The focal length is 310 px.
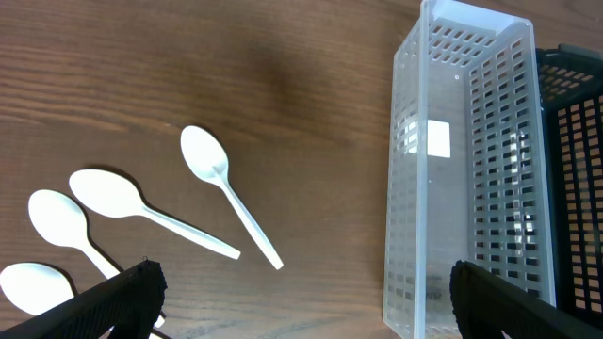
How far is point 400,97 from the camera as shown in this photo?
1.139ft

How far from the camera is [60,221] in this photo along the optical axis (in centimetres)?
27.9

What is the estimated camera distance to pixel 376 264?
331 mm

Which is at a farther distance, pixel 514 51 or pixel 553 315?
pixel 514 51

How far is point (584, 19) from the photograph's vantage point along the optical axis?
479mm

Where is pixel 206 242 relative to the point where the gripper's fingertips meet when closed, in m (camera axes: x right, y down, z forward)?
(-0.095, 0.037, 0.205)

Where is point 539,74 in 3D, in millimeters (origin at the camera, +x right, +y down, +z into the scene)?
(275, -112, 354)

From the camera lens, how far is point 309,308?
1.011ft

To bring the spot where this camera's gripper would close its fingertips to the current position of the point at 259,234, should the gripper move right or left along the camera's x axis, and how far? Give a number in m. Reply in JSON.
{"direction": "left", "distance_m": 0.044}

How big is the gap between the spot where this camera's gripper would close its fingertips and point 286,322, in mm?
238

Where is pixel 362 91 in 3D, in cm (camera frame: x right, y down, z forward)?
(7.0, -9.5, 37.2)

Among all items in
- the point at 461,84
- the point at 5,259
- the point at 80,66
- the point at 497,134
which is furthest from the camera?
the point at 461,84

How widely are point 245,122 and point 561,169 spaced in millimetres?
386

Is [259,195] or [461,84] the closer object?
[259,195]

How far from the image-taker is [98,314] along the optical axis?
0.221 feet

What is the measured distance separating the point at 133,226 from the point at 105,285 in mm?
249

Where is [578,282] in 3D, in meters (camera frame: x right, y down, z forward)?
(0.308, 0.127, 0.340)

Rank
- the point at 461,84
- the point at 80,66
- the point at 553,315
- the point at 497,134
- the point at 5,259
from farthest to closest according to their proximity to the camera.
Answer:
1. the point at 461,84
2. the point at 497,134
3. the point at 80,66
4. the point at 5,259
5. the point at 553,315

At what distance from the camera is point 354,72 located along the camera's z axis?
0.38 metres

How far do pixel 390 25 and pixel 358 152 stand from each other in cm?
18.3

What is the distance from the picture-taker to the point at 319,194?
335 mm

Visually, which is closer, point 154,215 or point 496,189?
point 154,215

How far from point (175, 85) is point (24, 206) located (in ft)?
0.59

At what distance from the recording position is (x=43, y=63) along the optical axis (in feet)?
1.00

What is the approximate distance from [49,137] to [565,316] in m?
0.38

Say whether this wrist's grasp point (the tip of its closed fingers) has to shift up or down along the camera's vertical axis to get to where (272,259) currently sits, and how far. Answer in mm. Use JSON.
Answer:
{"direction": "down", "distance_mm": 57}

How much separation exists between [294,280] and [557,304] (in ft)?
1.02
